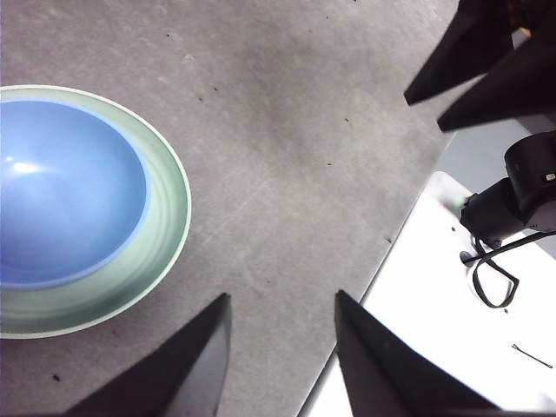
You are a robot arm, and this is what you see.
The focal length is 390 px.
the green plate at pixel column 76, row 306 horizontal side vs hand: left
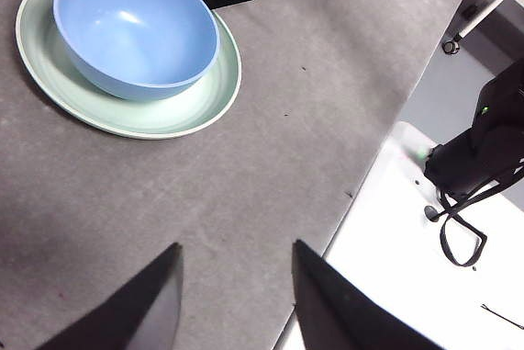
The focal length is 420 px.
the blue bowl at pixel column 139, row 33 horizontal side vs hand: left
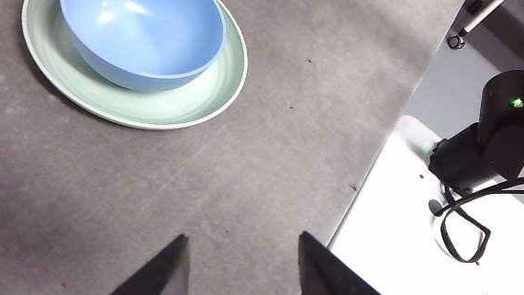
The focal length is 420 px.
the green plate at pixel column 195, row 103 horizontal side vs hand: left
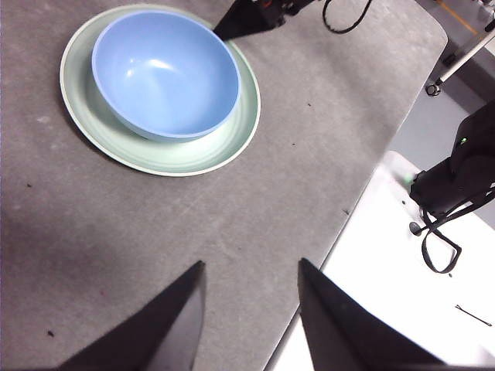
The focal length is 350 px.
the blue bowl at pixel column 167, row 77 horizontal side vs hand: left
